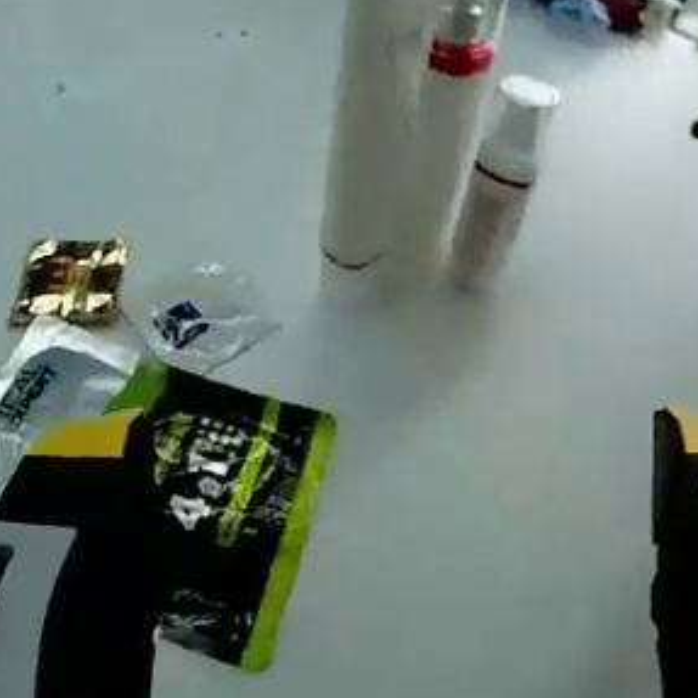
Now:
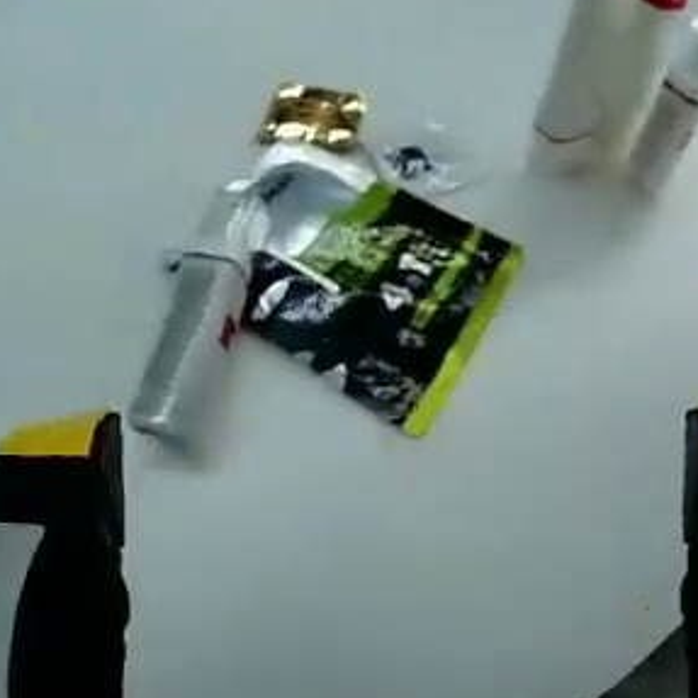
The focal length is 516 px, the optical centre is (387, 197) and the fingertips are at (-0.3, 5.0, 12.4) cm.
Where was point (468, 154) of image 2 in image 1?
[249, 300]
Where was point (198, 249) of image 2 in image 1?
out of view
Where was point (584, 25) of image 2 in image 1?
[360, 115]
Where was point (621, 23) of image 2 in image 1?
[410, 103]
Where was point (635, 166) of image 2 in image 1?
[457, 272]
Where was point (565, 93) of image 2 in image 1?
[351, 206]
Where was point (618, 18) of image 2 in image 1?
[406, 97]
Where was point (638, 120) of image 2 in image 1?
[450, 219]
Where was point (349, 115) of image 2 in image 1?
[107, 272]
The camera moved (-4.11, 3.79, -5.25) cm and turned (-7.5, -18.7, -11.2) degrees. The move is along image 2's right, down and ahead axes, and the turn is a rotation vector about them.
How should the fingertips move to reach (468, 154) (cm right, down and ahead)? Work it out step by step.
Same point in image 1: (249, 300)
Lens distortion: small
Without the rotation = (249, 300) rotated by (7.5, 18.7, 11.2) degrees = (411, 217)
Disparity in y = 217 − 154 = 63 px
Pixels from centre = 217 − 197 = 20 px
Depth = (focal length × move down − pixels from centre × move ahead) ÷ disparity = (516 × 3.79 − 20 × (-5.25)) ÷ 63 = (1955.64 − (-105)) ÷ 63 = 2060.64 ÷ 63 = 32.7 cm
Right of the camera = (x − centre x) × depth ÷ focal length = (468 − 387) × 32.7 ÷ 516 = 5.1 cm
Down from the camera = (y − centre y) × depth ÷ focal length = (154 − 197) × 32.7 ÷ 516 = -2.7 cm
From the fingertips = (right, down, depth) − fingertips = (5.1, -2.7, 32.7) − (-0.3, 5.0, 12.4) = (5.4, -7.7, 20.3) cm
Is that point where the fingertips would close? no
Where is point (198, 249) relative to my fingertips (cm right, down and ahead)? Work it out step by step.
Same point in image 1: out of view, so can't triangulate
Depth ≈ 22.0 cm
Right of the camera ≈ -8.5 cm
Down from the camera ≈ 2.3 cm
From the fingertips = (right, down, depth) − fingertips = (-8.5, 2.3, 22.0) − (-0.3, 5.0, 12.4) = (-8.2, -2.7, 9.6) cm
Is that point where the fingertips would close? no
